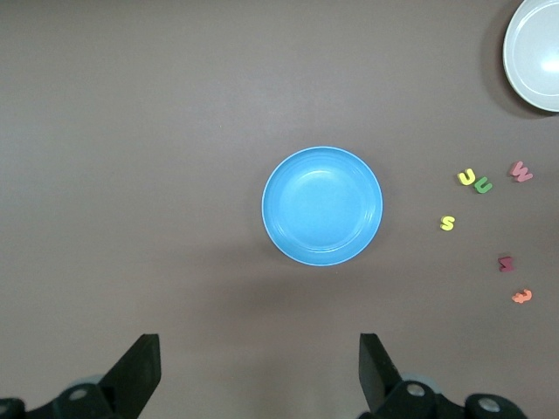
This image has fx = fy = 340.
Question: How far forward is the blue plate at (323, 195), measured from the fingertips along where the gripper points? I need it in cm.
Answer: 41.2 cm.

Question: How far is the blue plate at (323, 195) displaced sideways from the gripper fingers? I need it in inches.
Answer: Right by 3.1 in.

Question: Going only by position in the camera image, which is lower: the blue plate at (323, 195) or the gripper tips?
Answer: The gripper tips.

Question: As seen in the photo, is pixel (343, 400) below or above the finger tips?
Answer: Below.

